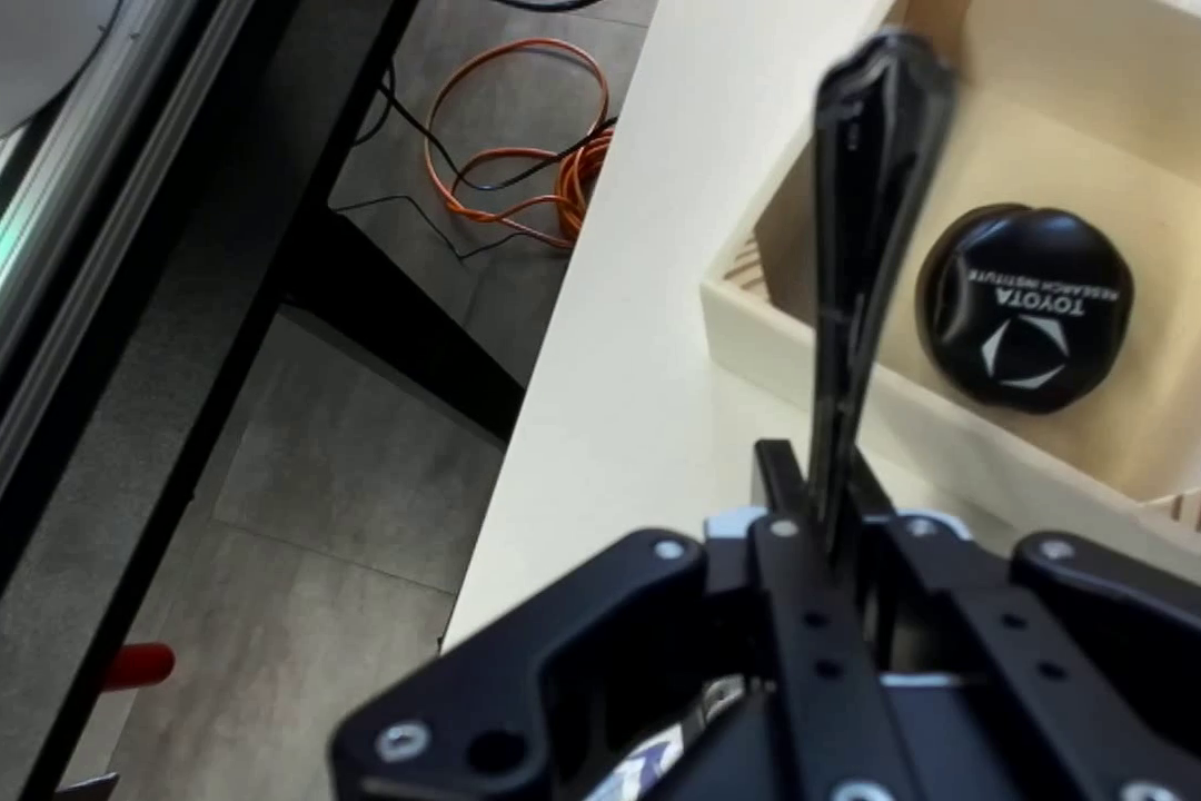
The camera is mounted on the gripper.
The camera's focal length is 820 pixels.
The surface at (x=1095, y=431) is 0 inches above the work surface.
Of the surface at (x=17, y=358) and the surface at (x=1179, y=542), the surface at (x=17, y=358) is lower.
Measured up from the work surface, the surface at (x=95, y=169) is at 1 inch.
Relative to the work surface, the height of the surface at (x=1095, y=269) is 2 inches.
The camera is 10 inches above the work surface.
